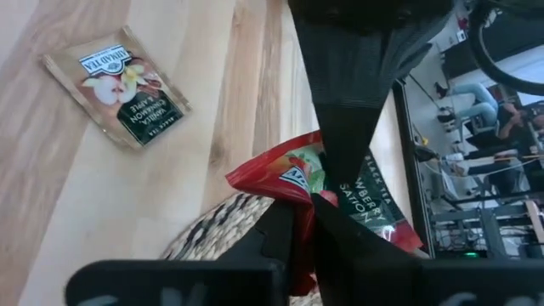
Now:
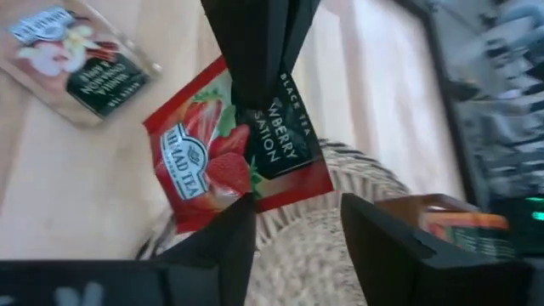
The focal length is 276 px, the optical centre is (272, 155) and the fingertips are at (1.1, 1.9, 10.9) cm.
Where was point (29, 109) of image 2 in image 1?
[86, 132]
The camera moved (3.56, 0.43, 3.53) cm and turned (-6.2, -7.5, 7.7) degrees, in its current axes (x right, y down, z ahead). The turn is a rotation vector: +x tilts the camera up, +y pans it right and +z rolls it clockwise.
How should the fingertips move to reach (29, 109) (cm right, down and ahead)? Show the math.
Same point in image 1: (86, 132)
Lens distortion: small
With the camera's turn undone = (86, 132) rotated by (6.2, 7.5, -7.7) degrees = (130, 126)
Disparity in x = 130 - 29 = 101 px
Pixels from centre = 130 - 272 = -142 px
Depth = (focal length * move right - pixels from centre * move ahead) / disparity = (276 * 3.56 - (-142) * 3.53) / 101 = (982.56 - (-501.26)) / 101 = 1483.82 / 101 = 14.7 cm
Right of the camera ~ -13.1 cm
Down from the camera ~ -2.5 cm
Offset = (right, down, depth) - fingertips = (-13.1, -2.5, 14.7) - (1.1, 1.9, 10.9) = (-14.2, -4.4, 3.8) cm
Would the fingertips close on that exact spot? no
